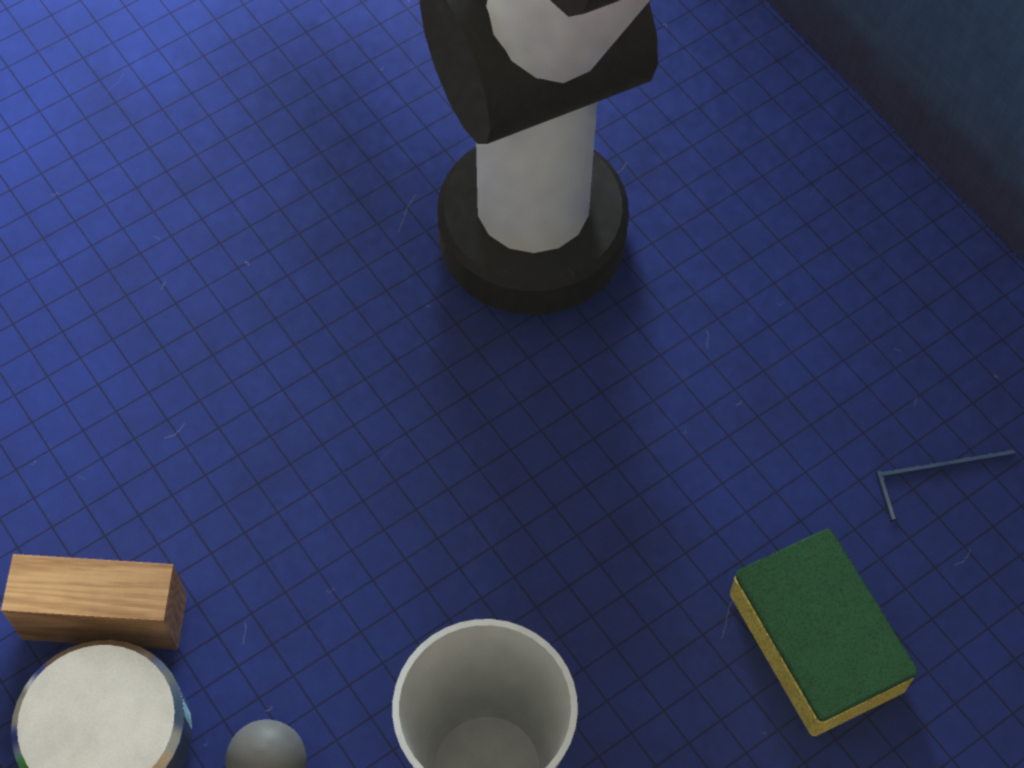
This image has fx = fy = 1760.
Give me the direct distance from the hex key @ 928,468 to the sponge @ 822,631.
0.130 m

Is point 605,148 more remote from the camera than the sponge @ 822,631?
yes

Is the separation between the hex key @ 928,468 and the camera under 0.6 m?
no

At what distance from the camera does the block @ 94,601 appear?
0.885 m

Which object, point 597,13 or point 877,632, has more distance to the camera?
point 877,632

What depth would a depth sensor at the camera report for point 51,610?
0.883 m

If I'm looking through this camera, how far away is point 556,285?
0.986 m

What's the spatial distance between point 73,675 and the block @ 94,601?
0.038 m

